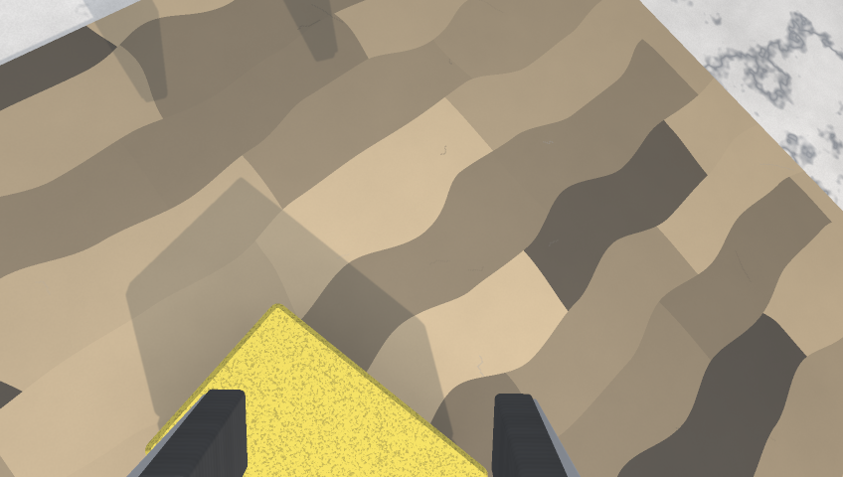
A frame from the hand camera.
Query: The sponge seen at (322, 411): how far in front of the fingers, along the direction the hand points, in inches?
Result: approximately 1.9 in
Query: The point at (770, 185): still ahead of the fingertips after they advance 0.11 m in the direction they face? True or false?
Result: true
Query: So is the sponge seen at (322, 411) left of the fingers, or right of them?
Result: left
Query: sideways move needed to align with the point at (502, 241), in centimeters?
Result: 5.1 cm right
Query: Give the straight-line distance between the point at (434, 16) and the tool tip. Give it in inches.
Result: approximately 8.9 in
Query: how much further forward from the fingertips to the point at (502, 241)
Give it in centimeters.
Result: approximately 12.7 cm
